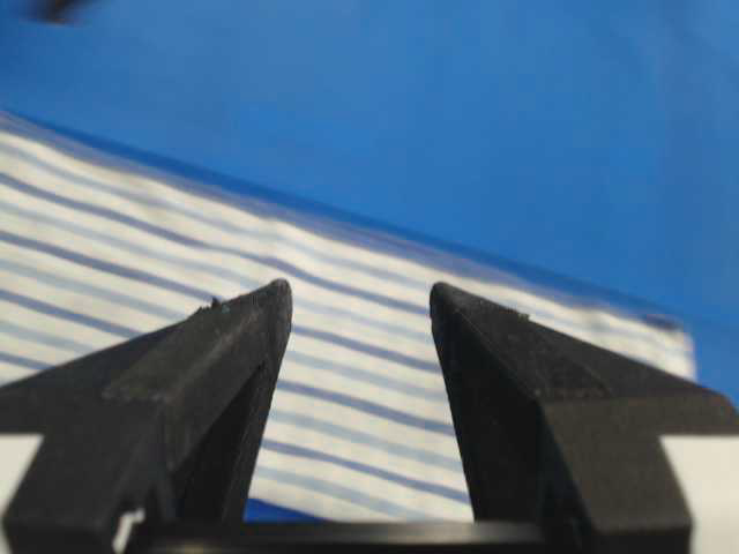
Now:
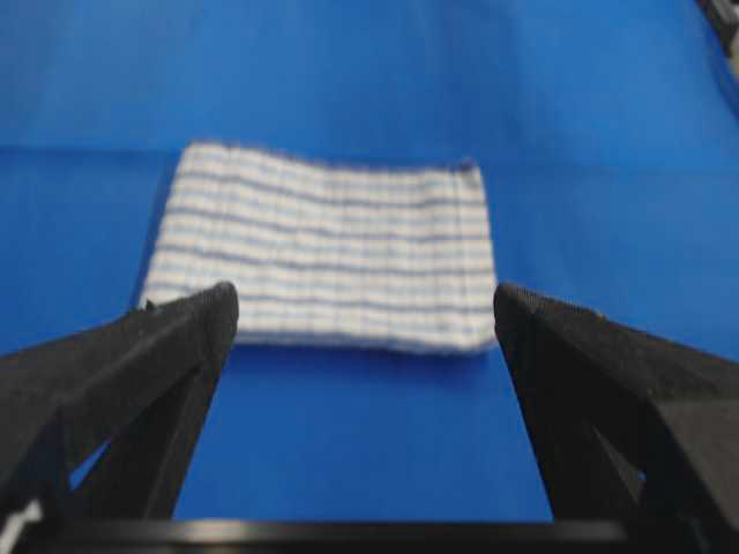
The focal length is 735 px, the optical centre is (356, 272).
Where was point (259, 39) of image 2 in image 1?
[452, 55]
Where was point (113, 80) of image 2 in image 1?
[263, 73]
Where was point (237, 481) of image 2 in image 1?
out of view
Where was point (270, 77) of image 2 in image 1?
[458, 116]
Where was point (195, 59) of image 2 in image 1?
[369, 66]
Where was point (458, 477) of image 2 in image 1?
out of view
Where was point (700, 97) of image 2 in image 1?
out of view
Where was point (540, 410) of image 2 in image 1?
on the gripper
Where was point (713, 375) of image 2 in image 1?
on the gripper
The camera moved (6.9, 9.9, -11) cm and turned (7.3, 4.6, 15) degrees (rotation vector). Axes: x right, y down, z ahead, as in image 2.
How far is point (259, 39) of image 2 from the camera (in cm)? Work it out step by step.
In image 1: (452, 55)
Lens distortion: small
With the camera's turn undone = (452, 55) rotated by (-7.3, -4.6, -15) degrees = (346, 144)
Disparity in y = 144 - 39 = 105 px
Pixels from centre = 144 - 272 = -128 px
Depth = (focal length * move down - pixels from centre * move ahead) / disparity = (735 * 9.9 - (-128) * (-11)) / 105 = (7276.5 - 1408) / 105 = 5868.5 / 105 = 55.9 cm
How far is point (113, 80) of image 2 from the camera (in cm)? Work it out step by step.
In image 1: (263, 73)
Lens distortion: small
With the camera's turn undone = (263, 73) rotated by (-7.3, -4.6, -15) degrees = (170, 205)
Disparity in y = 205 - 80 = 125 px
Pixels from centre = 205 - 272 = -67 px
Depth = (focal length * move down - pixels from centre * move ahead) / disparity = (735 * 9.9 - (-67) * (-11)) / 125 = (7276.5 - 737) / 125 = 6539.5 / 125 = 52.3 cm
